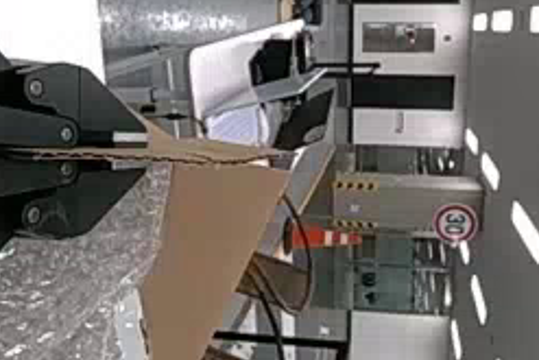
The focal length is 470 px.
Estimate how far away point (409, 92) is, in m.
10.44
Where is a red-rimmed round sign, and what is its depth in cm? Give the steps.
Position in the image: (457, 217)
Edges: (433, 223), (476, 223)
Apparent size = 476 - 433 = 43 px
Real size ≈ 47.6 cm
Depth = focal length * real size / apparent size = 470 * 47.6 / 43 = 520.3 cm
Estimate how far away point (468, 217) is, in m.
5.21
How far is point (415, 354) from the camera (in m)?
11.80
